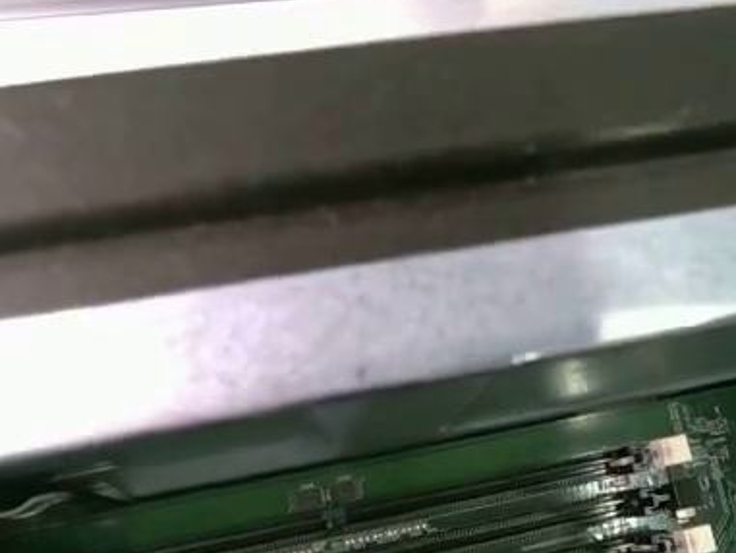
Prompt: Is it the case that the spot at column 319, row 211 is closer to the camera than the spot at column 8, row 509?
Response: Yes.

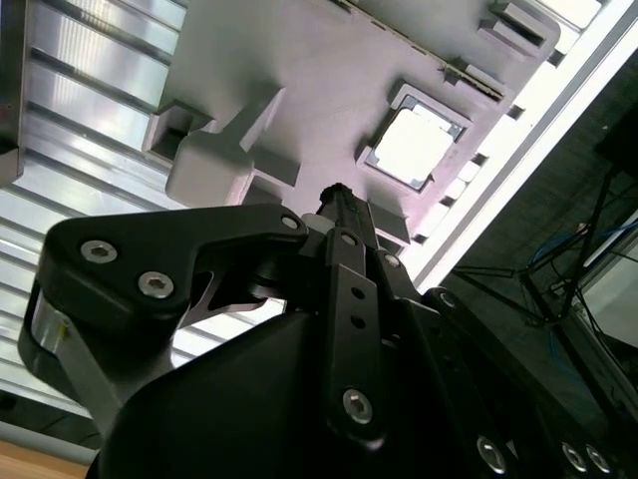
Prompt: Is it the case that the spot at column 151, row 96 is closer to the camera than the spot at column 37, row 394?
Response: Yes.

